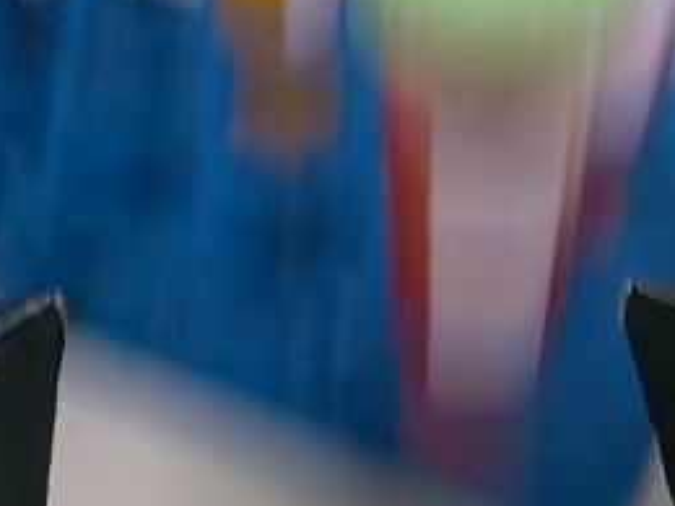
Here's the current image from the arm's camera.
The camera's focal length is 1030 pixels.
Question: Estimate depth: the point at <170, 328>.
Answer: 21.7 centimetres

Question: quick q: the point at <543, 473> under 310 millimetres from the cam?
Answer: Yes

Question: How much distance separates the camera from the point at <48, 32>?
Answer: 26.6 centimetres

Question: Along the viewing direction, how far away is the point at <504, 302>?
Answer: 15.7 centimetres

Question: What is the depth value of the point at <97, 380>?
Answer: 21.6 centimetres

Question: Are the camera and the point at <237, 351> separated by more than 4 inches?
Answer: Yes

